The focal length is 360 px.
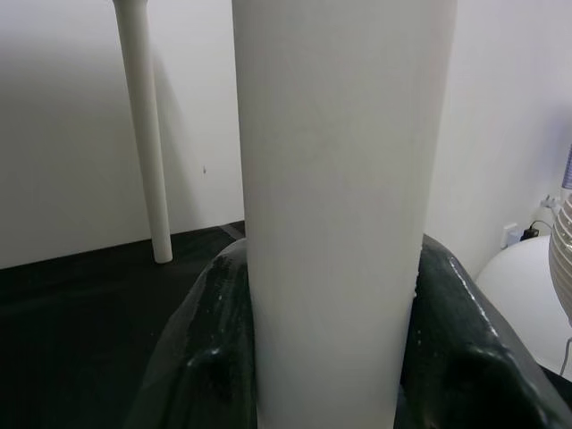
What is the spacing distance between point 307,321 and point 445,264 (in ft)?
0.088

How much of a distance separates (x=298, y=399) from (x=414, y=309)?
27mm

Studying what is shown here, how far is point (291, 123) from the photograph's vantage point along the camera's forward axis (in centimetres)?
5.5

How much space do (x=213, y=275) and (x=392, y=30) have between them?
5.0cm

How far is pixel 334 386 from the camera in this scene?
0.212 ft

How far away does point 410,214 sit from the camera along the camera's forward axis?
58 mm

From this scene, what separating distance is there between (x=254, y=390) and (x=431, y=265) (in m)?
0.039

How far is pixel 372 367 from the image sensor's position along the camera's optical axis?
64 mm

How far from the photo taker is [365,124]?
0.178ft

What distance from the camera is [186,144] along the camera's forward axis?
1.931 ft

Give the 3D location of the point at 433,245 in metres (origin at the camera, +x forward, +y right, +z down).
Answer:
(0.070, 0.028, 0.007)

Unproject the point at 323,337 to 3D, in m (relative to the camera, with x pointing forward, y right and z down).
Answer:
(0.062, 0.006, 0.022)

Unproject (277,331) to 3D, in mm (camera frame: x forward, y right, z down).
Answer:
(65, -2, 22)

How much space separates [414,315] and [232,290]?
0.108 feet

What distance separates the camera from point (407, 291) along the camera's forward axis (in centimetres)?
6.3

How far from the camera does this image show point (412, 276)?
0.062 meters

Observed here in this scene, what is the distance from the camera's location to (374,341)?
0.063 meters
